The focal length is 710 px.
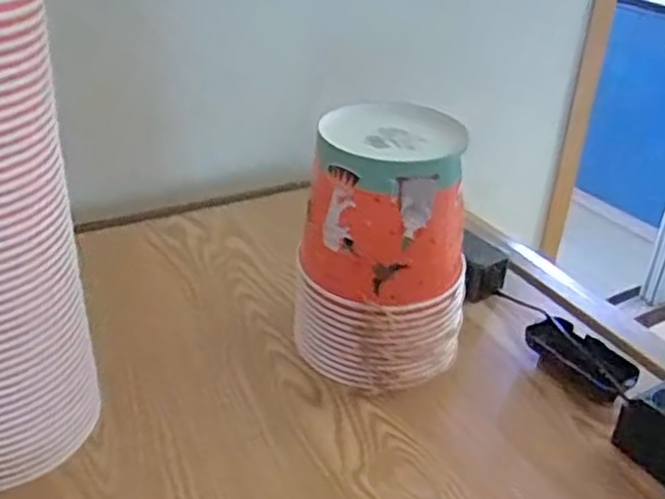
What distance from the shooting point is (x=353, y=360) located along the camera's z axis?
0.646 meters

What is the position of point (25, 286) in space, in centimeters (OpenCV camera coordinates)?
(-23.5, 2.8, 54.4)

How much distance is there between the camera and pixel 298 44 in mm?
1832

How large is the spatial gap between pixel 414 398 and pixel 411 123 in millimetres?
254

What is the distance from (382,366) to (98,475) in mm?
256

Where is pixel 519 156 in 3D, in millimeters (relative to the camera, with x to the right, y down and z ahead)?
(564, -280, 2141)

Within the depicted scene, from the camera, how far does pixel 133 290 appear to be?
2.584 feet

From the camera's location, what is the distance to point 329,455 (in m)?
0.590

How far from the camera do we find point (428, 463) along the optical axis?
59.3 centimetres

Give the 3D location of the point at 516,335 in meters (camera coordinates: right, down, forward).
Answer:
(0.189, 0.088, 0.728)

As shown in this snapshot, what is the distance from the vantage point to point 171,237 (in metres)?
0.885

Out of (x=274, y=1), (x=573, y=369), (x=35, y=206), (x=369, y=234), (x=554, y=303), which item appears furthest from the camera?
(x=274, y=1)

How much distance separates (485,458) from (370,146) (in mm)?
282

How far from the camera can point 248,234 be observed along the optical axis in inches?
34.73

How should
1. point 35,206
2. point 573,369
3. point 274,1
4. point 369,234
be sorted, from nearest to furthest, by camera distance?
point 35,206
point 369,234
point 573,369
point 274,1

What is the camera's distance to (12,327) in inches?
21.54

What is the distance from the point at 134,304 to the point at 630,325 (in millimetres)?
549

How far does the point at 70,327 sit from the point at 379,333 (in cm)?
25.8

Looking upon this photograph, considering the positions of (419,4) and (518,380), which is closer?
(518,380)

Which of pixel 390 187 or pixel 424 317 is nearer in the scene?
pixel 390 187

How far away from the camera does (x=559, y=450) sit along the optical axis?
2.026 ft

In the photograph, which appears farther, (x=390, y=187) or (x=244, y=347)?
(x=244, y=347)

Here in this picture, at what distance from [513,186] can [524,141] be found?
0.167m
